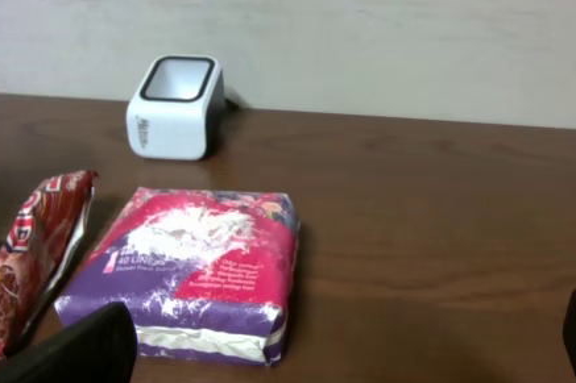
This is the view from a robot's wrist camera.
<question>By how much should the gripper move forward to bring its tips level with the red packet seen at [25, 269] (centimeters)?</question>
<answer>15.6cm</answer>
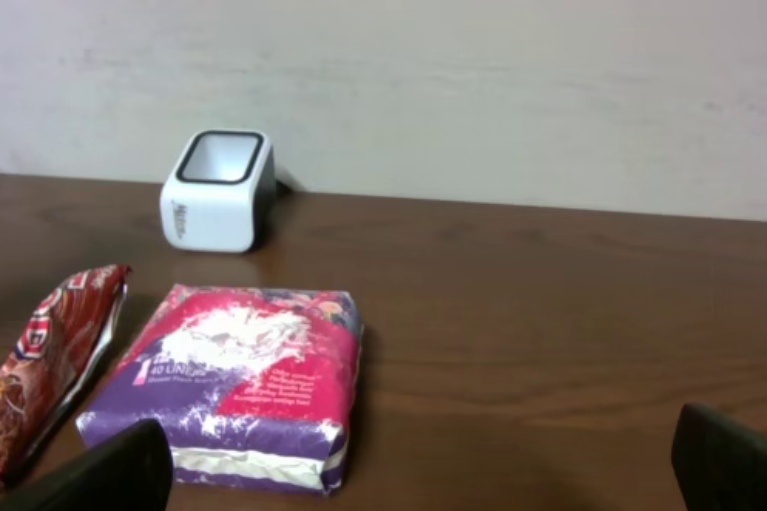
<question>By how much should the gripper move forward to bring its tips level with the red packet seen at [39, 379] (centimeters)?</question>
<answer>15.7cm</answer>
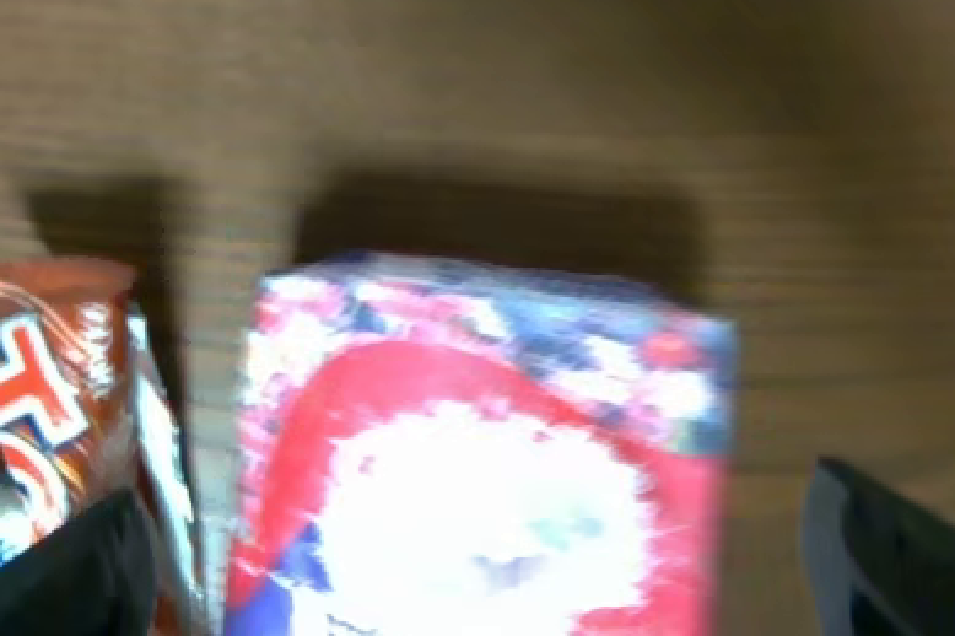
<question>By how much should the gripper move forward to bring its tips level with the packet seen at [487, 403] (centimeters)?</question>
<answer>9.3cm</answer>
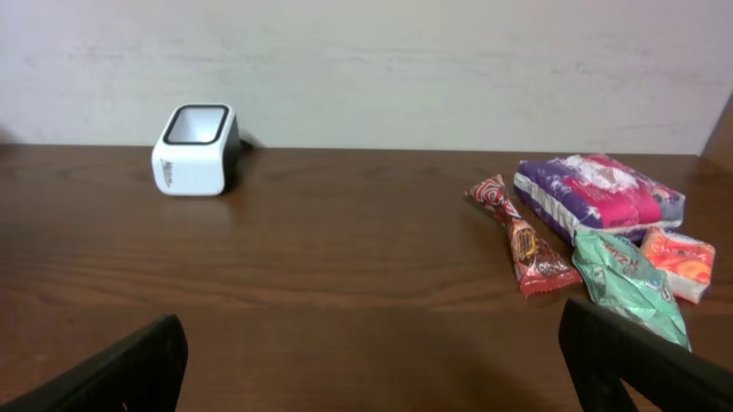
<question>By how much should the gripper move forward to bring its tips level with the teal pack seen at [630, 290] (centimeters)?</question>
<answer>16.3cm</answer>
